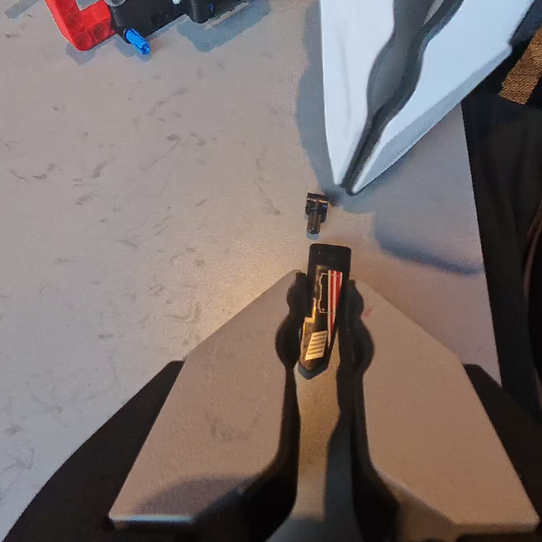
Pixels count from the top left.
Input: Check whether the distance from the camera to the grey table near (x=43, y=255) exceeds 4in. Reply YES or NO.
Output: YES
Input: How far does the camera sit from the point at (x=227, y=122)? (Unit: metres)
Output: 0.179m
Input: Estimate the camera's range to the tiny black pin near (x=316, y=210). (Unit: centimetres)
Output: 15.9cm
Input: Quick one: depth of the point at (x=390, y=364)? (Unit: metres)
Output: 0.089m
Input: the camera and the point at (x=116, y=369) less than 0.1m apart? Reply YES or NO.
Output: NO
